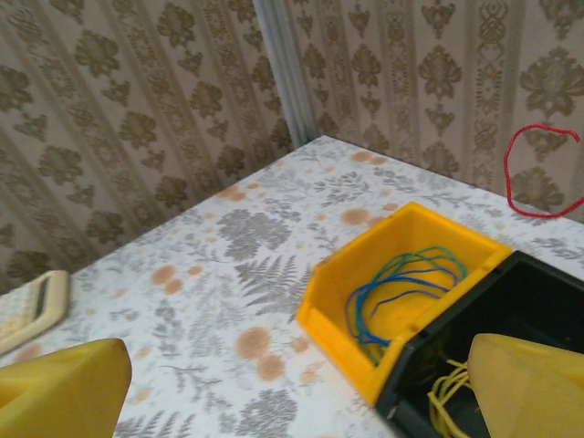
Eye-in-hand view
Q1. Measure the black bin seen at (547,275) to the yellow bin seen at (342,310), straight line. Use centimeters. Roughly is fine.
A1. I get 19 cm.

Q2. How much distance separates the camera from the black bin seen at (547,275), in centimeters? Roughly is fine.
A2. Maybe 29 cm.

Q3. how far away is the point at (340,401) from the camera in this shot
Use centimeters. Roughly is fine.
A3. Around 33 cm.

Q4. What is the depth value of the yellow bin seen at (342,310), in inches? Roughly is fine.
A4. Roughly 15 in from the viewpoint.

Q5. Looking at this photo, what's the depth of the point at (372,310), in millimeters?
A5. Its depth is about 386 mm.

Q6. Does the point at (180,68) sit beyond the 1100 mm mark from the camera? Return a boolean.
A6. False

